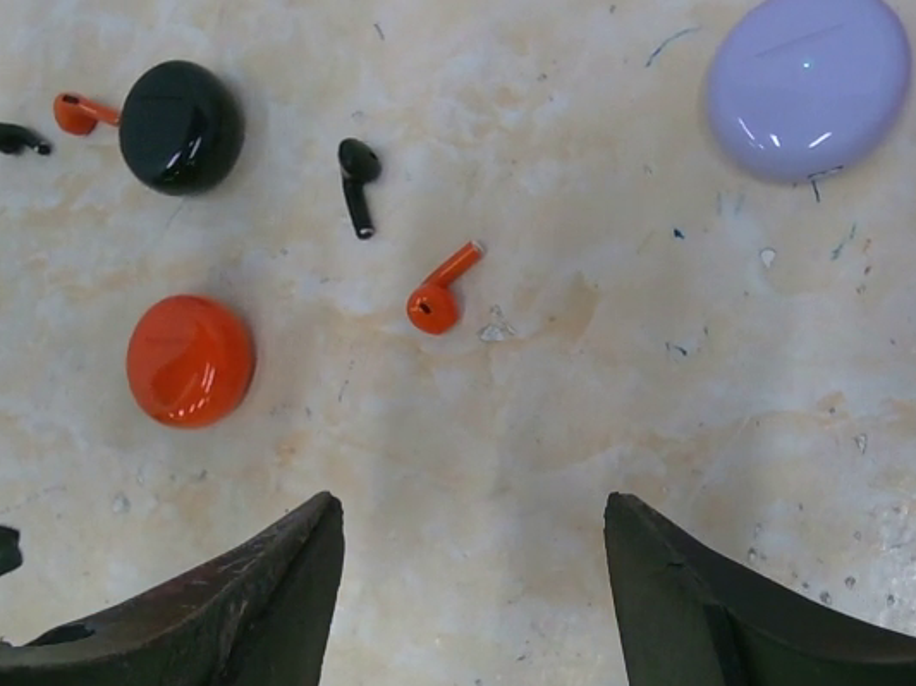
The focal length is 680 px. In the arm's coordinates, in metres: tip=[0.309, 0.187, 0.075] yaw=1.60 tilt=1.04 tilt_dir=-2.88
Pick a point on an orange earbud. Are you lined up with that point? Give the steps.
Orange earbud: at (432, 305)
Where the gripper would land if it went straight down: (552, 507)
Offset right in the image ≈ -0.034 m
Offset up in the image ≈ 0.063 m
Image right, in the arm's axes = (cos(yaw), sin(yaw)) = (cos(1.60), sin(1.60)) = (-0.029, 1.000)
Image up, in the arm's axes = (-sin(yaw), cos(yaw)) = (-1.000, -0.029)
Move = offset right · image right + offset up · image up = -0.034 · (-0.029, 1.000) + 0.063 · (-1.000, -0.029) = (-0.062, -0.036) m
Target = tip + move = (0.309, 0.187) + (-0.062, -0.036) = (0.247, 0.151) m
Length of the move = √((-0.062)² + (-0.036)²) = 0.072 m
Lined up (within 0.02 m)? 0.072 ≥ 0.02, so no
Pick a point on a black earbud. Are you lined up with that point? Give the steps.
Black earbud: at (360, 162)
Where the gripper would land if it went straight down: (552, 507)
Offset right in the image ≈ -0.061 m
Offset up in the image ≈ 0.114 m
Image right, in the arm's axes = (cos(yaw), sin(yaw)) = (cos(1.60), sin(1.60)) = (-0.029, 1.000)
Image up, in the arm's axes = (-sin(yaw), cos(yaw)) = (-1.000, -0.029)
Move = offset right · image right + offset up · image up = -0.061 · (-0.029, 1.000) + 0.114 · (-1.000, -0.029) = (-0.112, -0.064) m
Target = tip + move = (0.309, 0.187) + (-0.112, -0.064) = (0.197, 0.123) m
Length of the move = √((-0.112)² + (-0.064)²) = 0.129 m
Lined up (within 0.02 m)? 0.129 ≥ 0.02, so no
